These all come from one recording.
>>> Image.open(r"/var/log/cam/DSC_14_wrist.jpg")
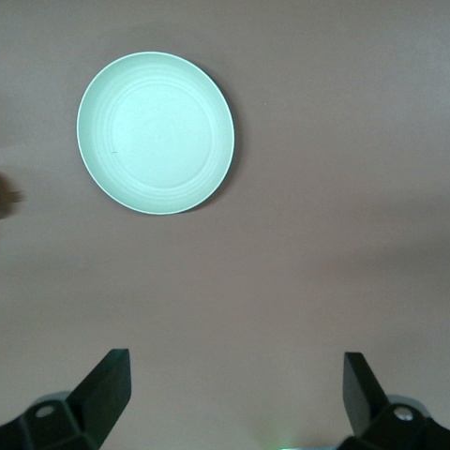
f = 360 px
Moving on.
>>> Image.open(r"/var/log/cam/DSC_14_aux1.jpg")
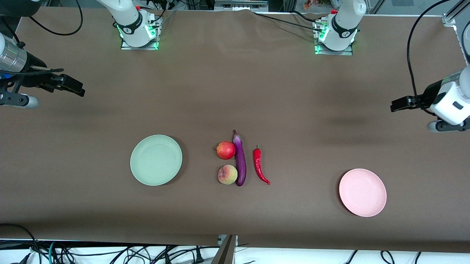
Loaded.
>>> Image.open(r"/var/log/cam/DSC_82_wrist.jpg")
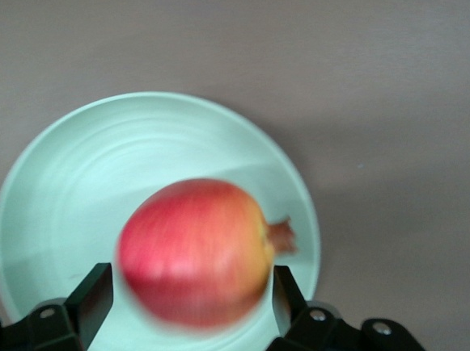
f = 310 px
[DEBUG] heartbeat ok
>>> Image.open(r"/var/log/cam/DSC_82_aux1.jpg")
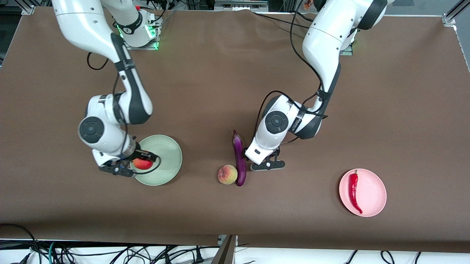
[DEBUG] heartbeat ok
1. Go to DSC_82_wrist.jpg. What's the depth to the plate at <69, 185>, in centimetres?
23.1 cm
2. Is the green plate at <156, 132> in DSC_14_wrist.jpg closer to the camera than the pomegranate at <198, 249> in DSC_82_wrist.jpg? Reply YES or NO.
NO
